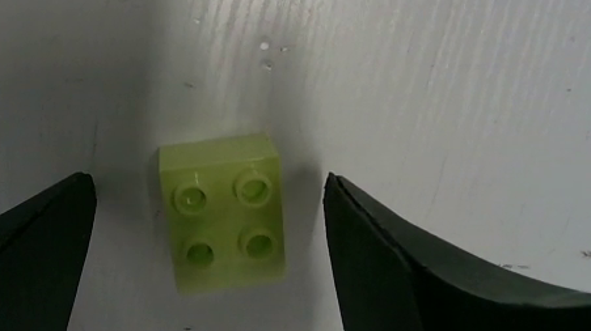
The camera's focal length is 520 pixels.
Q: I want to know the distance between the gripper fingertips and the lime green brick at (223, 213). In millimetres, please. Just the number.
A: 15
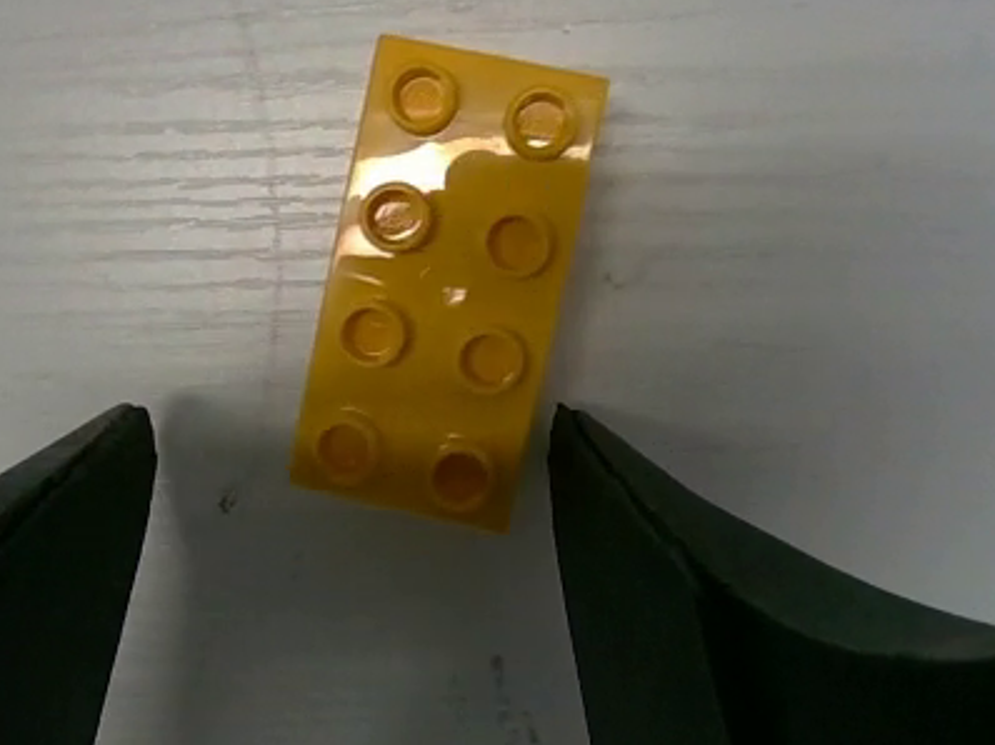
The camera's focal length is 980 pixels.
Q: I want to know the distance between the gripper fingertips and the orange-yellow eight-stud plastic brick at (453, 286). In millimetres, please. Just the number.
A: 30
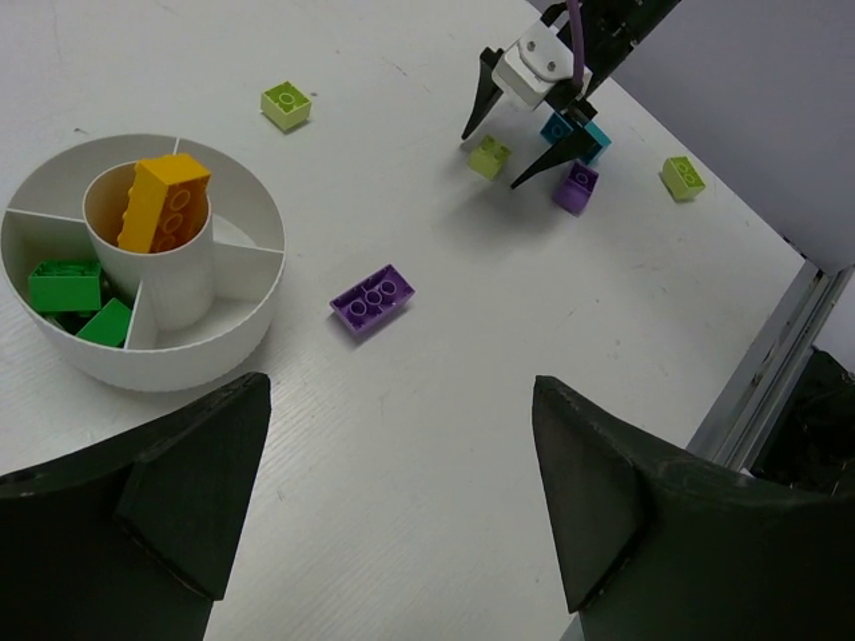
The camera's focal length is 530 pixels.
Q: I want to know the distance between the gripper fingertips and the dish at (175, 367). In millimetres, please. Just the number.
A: 197
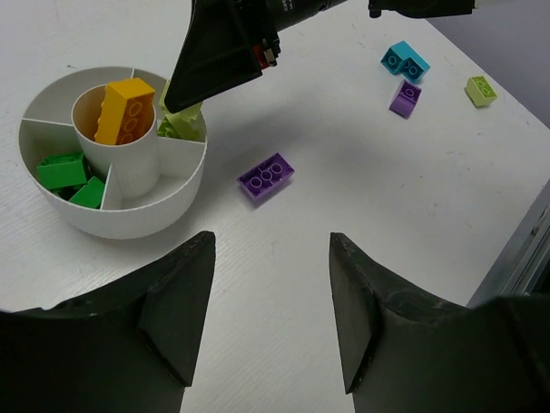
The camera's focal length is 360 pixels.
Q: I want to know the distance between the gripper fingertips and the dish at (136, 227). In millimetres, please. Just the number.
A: 205
